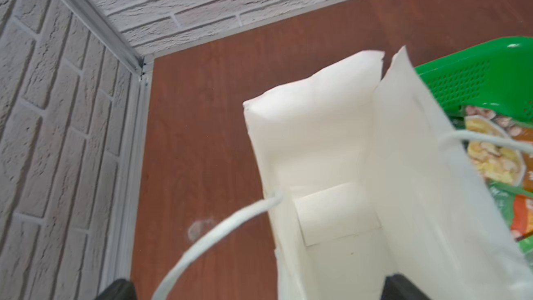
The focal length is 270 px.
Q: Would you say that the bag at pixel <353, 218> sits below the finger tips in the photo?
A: No.
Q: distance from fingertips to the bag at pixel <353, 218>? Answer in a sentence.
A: The gap from the gripper tips to the bag at pixel <353, 218> is around 31.8 cm.
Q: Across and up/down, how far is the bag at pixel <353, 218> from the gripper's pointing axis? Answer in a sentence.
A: The in-plane displacement from the gripper axis to the bag at pixel <353, 218> amounts to 12.6 cm right and 18.8 cm down.
